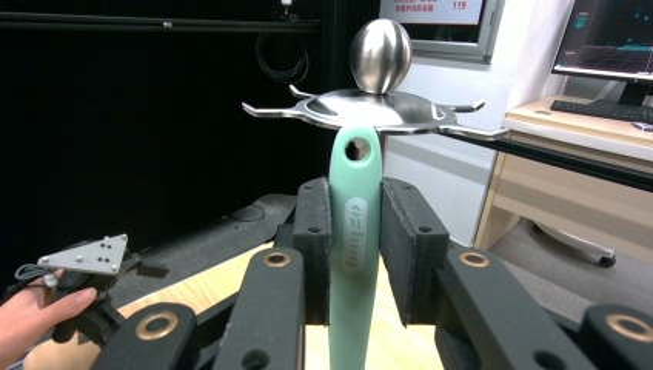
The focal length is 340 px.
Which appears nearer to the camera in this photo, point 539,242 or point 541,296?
point 541,296

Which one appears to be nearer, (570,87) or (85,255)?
(85,255)

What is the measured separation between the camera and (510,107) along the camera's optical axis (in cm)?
137.4

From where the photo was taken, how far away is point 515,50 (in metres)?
1.270

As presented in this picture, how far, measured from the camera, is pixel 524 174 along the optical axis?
1373 millimetres

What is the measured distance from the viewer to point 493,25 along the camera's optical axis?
4.228 feet

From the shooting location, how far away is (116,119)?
1289mm

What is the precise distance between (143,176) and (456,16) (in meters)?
1.507

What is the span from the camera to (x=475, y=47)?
1367 millimetres

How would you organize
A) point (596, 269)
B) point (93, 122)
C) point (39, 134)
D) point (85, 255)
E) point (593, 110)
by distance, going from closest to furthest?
point (85, 255), point (39, 134), point (93, 122), point (593, 110), point (596, 269)

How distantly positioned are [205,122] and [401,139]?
96.3 cm

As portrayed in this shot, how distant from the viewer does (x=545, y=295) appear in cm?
143.9

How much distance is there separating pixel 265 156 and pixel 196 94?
0.535m

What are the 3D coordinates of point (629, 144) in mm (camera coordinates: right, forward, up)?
(978, 1072, 130)

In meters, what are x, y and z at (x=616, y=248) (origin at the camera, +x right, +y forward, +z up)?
(1.054, 1.203, -0.233)

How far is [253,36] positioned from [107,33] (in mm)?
605

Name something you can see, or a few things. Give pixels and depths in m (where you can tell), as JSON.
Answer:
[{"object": "hook ring", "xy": [370, 111]}, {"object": "spatula handle", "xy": [354, 232], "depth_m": 0.106}]

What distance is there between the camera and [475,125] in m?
1.450
